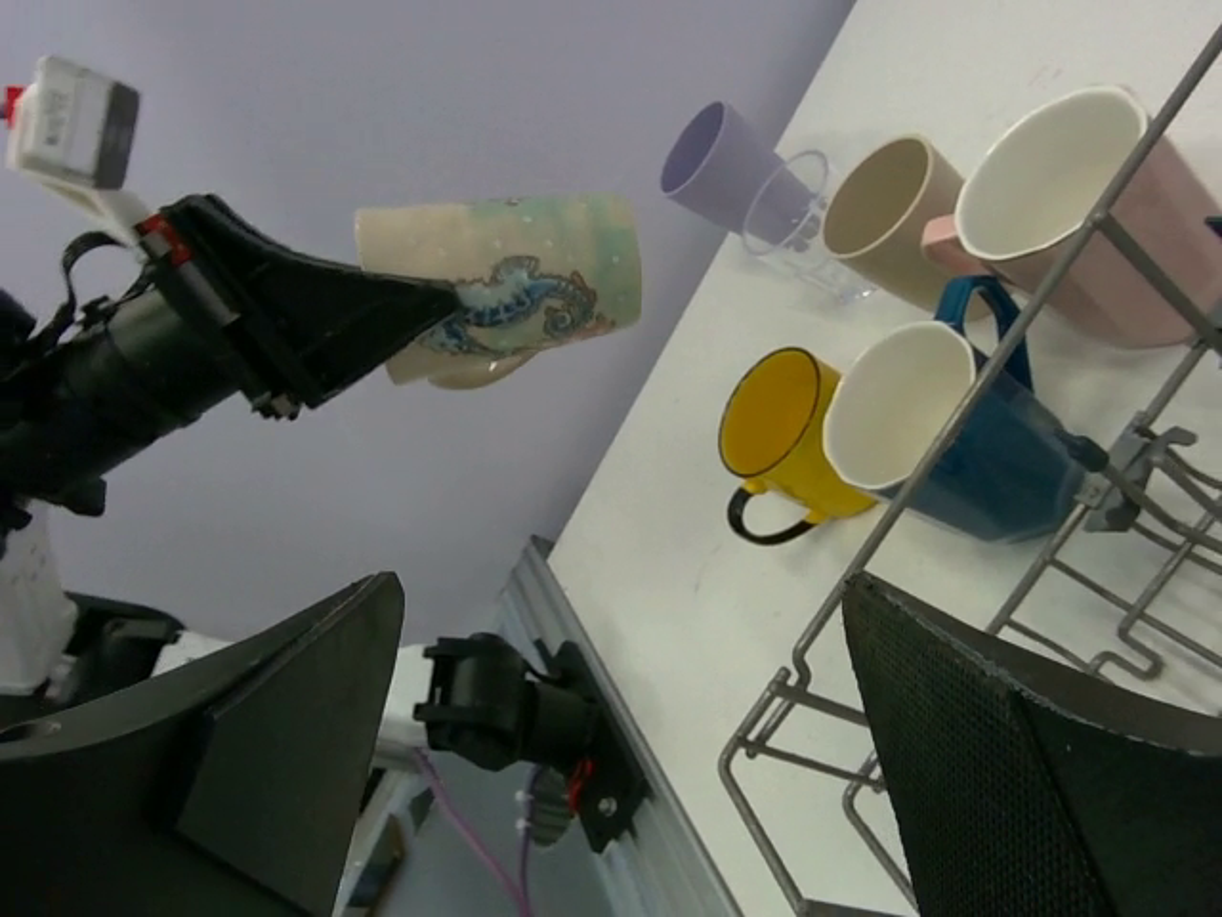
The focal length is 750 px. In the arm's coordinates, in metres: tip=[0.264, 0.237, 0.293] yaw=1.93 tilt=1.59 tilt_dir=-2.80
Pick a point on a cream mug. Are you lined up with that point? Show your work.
Cream mug: at (541, 268)
Spot straight below the gripper: right of the image
Offset right in the image ~ -0.096 m
Offset up in the image ~ 0.234 m
Image right, in the arm's axes = (cos(yaw), sin(yaw)) = (cos(1.93), sin(1.93)) = (-0.352, 0.936)
Image up, in the arm's axes = (-sin(yaw), cos(yaw)) = (-0.936, -0.352)
Move = offset right * image right + offset up * image up = -0.096 * (-0.352, 0.936) + 0.234 * (-0.936, -0.352) = (-0.185, -0.172) m
Goal = tip + move = (0.264, 0.237) + (-0.185, -0.172) = (0.079, 0.065) m
Length of the move = sqrt((-0.185)**2 + (-0.172)**2) = 0.253 m
Lined up (within 0.02 m)? 0.253 >= 0.02, so no
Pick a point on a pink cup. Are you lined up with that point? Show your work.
Pink cup: at (1041, 180)
Spot straight below the gripper: right of the image
Offset right in the image ~ 0.078 m (measured parallel to the ground, though from here the point appears left of the landing spot)
Offset up in the image ~ 0.248 m
Image right, in the arm's axes = (cos(yaw), sin(yaw)) = (cos(1.93), sin(1.93)) = (-0.352, 0.936)
Image up, in the arm's axes = (-sin(yaw), cos(yaw)) = (-0.936, -0.352)
Move = offset right * image right + offset up * image up = 0.078 * (-0.352, 0.936) + 0.248 * (-0.936, -0.352) = (-0.260, -0.014) m
Goal = tip + move = (0.264, 0.237) + (-0.260, -0.014) = (0.004, 0.223) m
Length of the move = sqrt((-0.260)**2 + (-0.014)**2) = 0.260 m
Lined up (within 0.02 m)? 0.260 >= 0.02, so no
